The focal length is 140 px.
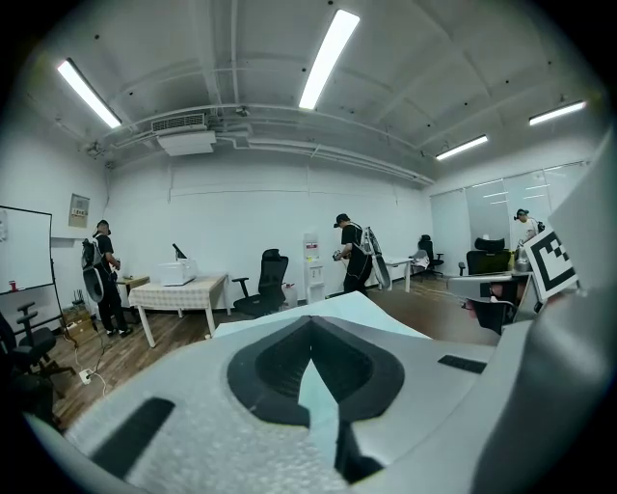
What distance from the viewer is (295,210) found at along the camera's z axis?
255.4 centimetres

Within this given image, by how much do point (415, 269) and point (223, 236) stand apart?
4.602m

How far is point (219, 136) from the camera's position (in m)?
1.675

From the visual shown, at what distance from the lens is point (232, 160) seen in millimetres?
2235

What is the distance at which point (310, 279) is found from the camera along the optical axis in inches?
92.87

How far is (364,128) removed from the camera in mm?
2451

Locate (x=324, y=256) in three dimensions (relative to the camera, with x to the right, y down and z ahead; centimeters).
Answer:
(31.7, 22.6, 268.4)

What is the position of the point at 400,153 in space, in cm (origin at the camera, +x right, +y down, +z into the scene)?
(243.0, -235.5, 305.5)

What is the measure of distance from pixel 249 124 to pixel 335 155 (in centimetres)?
153.4

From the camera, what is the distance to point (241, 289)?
2228 millimetres

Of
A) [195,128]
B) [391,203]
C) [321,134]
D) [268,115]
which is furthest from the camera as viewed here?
[391,203]

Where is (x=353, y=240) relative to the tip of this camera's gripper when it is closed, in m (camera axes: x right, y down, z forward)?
(0.616, -0.098, 1.814)

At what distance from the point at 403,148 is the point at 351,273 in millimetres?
3321

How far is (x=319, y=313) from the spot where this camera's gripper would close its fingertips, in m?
0.648

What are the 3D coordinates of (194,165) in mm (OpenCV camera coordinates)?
(-2013, -1401, 2016)

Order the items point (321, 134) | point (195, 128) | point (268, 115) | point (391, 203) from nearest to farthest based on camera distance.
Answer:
1. point (195, 128)
2. point (268, 115)
3. point (321, 134)
4. point (391, 203)

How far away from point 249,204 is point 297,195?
0.869 metres

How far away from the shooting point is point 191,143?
1597 millimetres

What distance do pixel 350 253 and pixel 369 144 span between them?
266.4 cm

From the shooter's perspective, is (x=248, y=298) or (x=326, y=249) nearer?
(x=248, y=298)

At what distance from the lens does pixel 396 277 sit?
10.898 ft

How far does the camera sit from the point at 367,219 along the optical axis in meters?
3.014

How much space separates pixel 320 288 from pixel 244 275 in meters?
1.295

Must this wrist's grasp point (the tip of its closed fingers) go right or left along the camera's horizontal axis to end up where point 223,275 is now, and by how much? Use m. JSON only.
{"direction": "left", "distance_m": 1.238}

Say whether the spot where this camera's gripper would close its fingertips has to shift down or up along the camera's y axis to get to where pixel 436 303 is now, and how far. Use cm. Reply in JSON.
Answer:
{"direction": "down", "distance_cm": 28.6}

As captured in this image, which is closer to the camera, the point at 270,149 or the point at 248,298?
the point at 248,298
